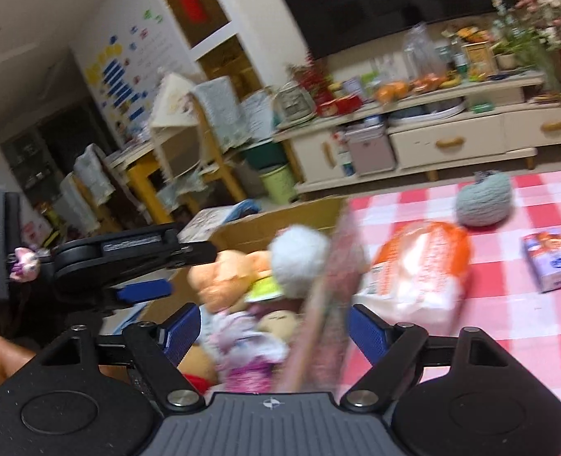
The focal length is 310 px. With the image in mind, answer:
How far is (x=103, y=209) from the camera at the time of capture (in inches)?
75.42

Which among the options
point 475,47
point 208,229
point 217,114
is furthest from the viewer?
point 217,114

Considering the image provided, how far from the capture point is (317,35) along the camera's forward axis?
1337 mm

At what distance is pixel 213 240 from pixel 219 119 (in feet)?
4.203

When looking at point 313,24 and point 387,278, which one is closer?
point 387,278

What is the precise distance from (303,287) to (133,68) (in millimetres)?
2587

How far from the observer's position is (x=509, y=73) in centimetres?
89.4

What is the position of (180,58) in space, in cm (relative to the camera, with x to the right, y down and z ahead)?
(-69.8, -119.7, 183.9)

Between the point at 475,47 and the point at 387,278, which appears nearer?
the point at 387,278

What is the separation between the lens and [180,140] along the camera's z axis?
1.555 metres

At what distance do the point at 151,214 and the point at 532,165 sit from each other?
1.994 m

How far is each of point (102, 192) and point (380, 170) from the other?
154.0 cm

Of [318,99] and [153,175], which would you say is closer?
[318,99]

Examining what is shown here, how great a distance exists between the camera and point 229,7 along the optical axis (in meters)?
1.454

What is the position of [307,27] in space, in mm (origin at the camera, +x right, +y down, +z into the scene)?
(139, -1030, 1332)

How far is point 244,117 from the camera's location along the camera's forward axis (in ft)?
5.835

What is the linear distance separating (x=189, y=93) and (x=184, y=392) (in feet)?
5.298

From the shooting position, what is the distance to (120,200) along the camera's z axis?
1720mm

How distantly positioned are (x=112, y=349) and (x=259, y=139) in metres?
1.775

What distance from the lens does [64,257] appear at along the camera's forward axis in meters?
0.145

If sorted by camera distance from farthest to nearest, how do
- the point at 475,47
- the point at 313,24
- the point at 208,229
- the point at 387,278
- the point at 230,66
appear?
the point at 230,66, the point at 313,24, the point at 475,47, the point at 208,229, the point at 387,278

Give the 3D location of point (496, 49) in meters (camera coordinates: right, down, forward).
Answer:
(0.956, -0.801, 0.927)

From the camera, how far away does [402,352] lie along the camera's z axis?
0.238ft
